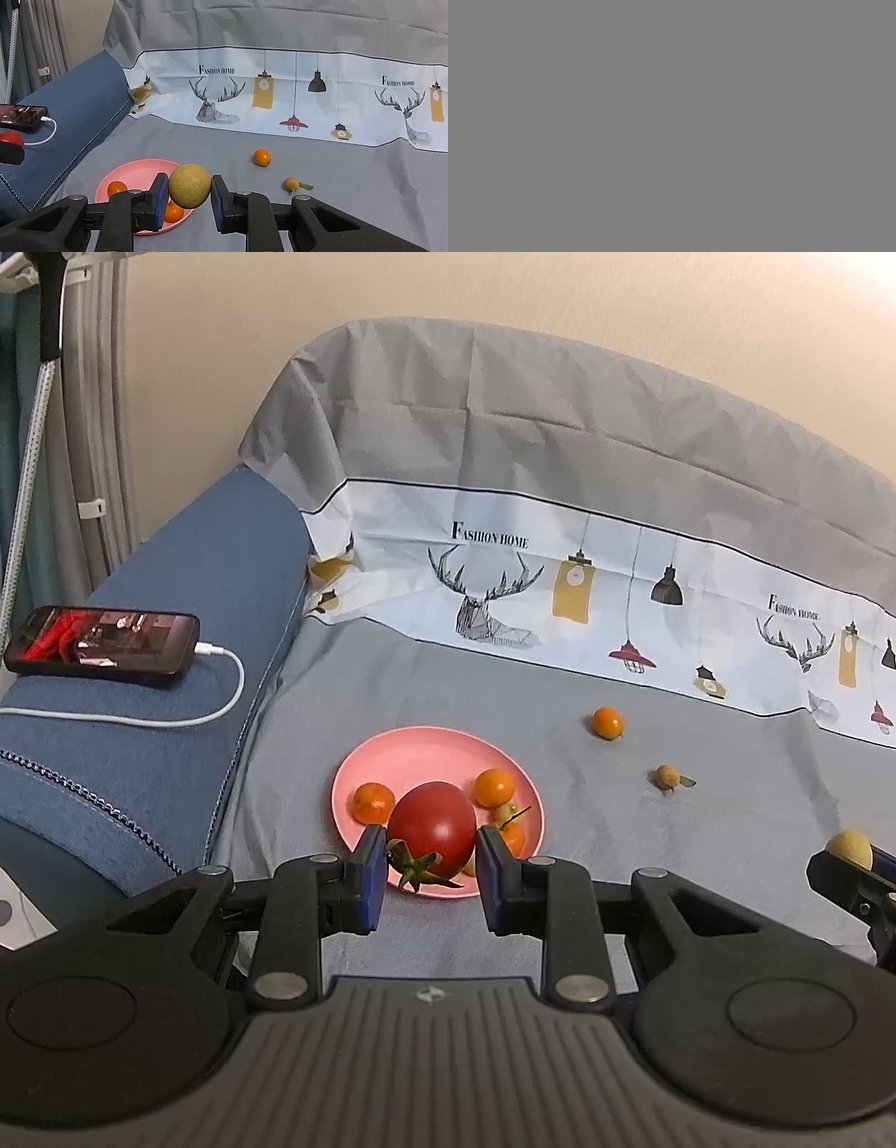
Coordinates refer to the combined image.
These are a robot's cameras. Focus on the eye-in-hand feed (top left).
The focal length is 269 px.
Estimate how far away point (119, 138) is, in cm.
66.5
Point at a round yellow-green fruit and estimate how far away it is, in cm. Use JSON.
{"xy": [189, 186], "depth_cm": 13.2}
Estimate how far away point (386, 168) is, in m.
0.495
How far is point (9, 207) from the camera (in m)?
0.365
